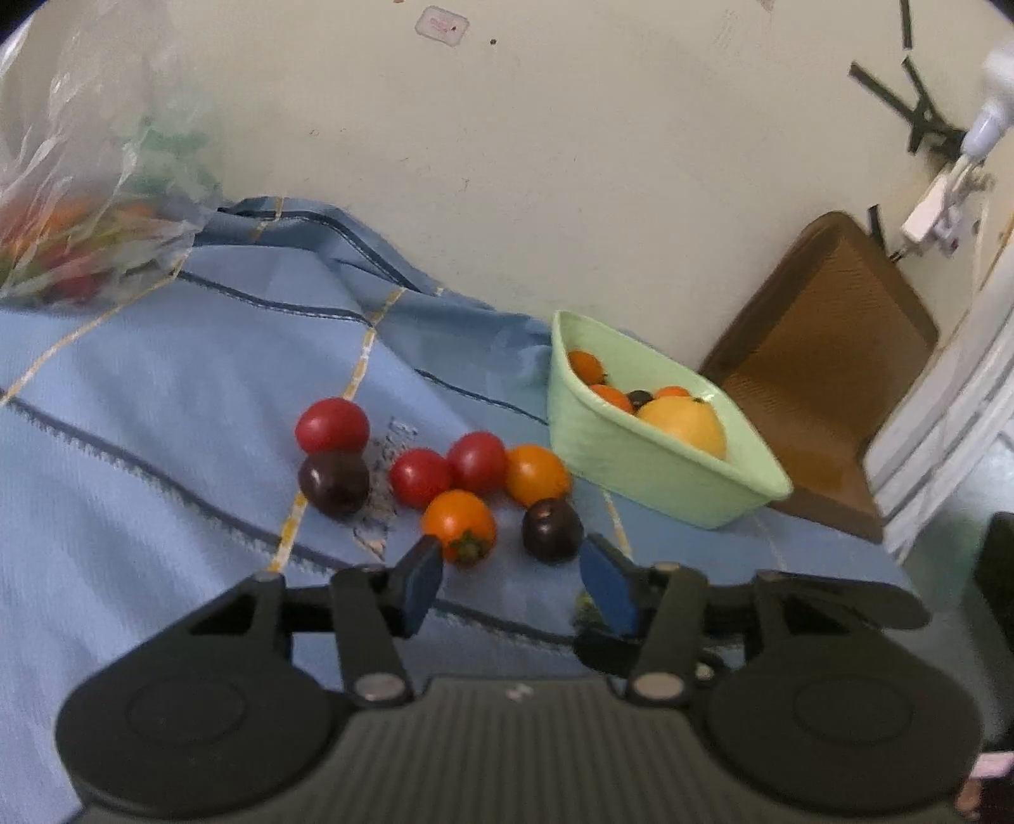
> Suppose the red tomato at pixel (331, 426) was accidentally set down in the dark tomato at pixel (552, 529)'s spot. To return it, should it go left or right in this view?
left
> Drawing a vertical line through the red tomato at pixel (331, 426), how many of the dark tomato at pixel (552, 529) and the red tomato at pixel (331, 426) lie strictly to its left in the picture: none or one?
none
